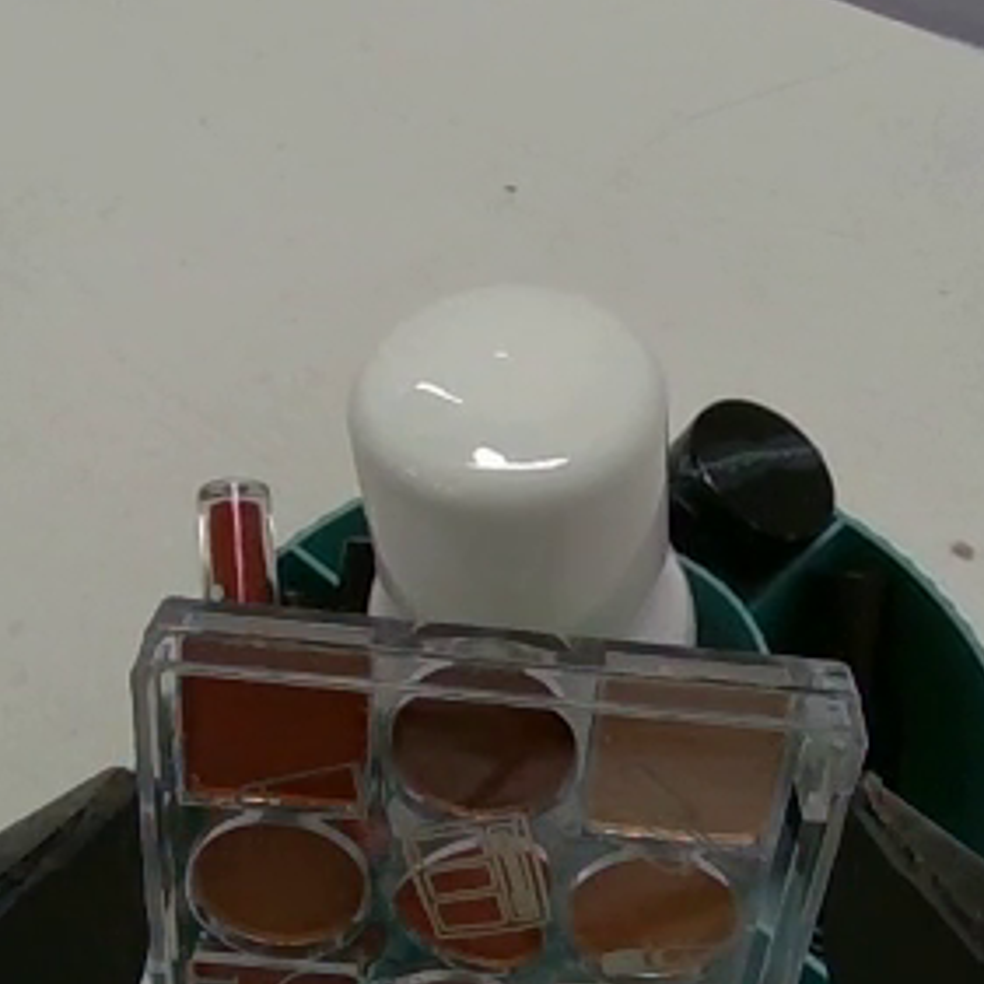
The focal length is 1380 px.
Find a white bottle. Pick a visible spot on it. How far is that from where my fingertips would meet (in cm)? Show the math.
Where the fingertips would meet: at (488, 811), depth ~ 14.9 cm
White bottle: at (513, 407), depth ~ 14.7 cm
Ahead = object depth - fingertip depth = 14.7 - 14.9 = -0.2 cm
Right of the fingertips ~ 0.3 cm
Down from the fingertips ~ -4.3 cm
Straight-line distance = sqrt(ahead**2 + right**2 + down**2) = sqrt((-0.2)**2 + 0.3**2 + (-4.3)**2) = 4.3 cm
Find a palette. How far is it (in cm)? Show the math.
Pixel: (488, 884)
Edges: (148, 853), (811, 918)
Apparent size = sqrt((811 - 148)**2 + (918 - 853)**2) = 666 px
Actual size ~ 6.9 cm
Distance = focal length * actual size / apparent size = 1380 * 6.9 / 666 = 14.3 cm
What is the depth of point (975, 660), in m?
0.24
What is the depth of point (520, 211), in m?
0.47
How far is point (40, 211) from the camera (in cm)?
47.8
